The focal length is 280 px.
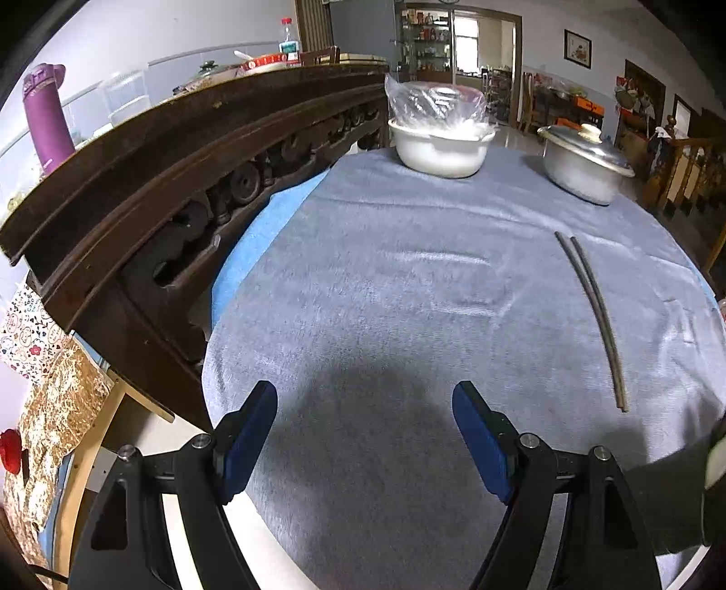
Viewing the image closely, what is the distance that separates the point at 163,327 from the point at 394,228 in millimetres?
282

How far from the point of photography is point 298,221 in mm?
330

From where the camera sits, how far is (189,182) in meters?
0.225

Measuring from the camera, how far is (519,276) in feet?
0.822

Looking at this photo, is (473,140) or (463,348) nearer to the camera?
(463,348)

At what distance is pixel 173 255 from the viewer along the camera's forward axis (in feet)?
0.786

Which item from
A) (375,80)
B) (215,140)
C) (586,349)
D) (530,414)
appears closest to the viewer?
(530,414)

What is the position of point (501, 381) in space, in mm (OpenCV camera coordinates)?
(103, 52, 183)

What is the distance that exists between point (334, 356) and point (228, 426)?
132mm

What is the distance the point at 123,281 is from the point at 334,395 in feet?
0.705

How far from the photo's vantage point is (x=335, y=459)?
6.27 inches

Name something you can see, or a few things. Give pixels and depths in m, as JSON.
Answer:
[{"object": "chopsticks", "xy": [599, 311], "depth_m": 0.212}, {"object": "grey-clothed round tabletop", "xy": [386, 282], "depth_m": 0.254}]

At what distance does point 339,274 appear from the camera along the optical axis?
265mm

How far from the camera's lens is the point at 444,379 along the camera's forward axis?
0.190 meters

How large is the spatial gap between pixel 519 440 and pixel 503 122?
191.62 inches

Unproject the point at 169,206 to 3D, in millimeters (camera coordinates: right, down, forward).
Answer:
(-189, -103, 211)

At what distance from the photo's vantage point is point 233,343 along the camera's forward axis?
218 mm

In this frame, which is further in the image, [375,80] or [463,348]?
[375,80]
